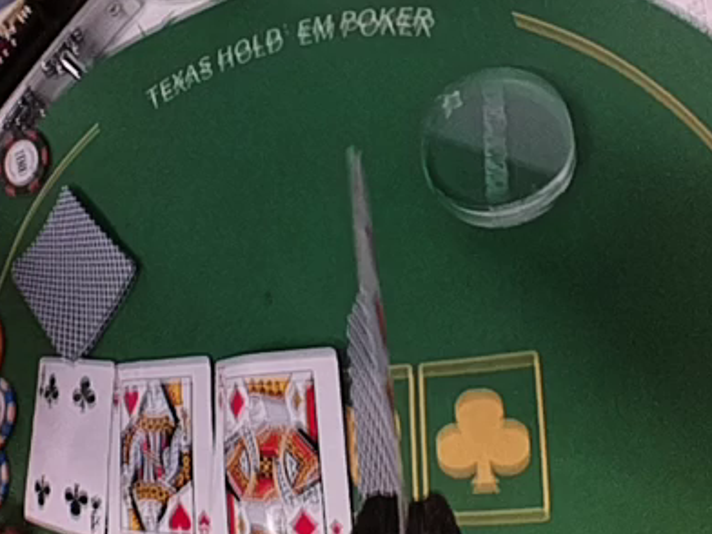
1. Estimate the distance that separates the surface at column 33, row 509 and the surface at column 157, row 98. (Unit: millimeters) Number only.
228
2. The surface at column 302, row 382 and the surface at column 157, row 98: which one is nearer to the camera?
surface at column 302, row 382
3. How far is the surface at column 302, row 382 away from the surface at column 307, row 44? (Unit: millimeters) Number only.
162
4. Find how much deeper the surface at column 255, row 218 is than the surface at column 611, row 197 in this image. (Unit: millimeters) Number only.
60
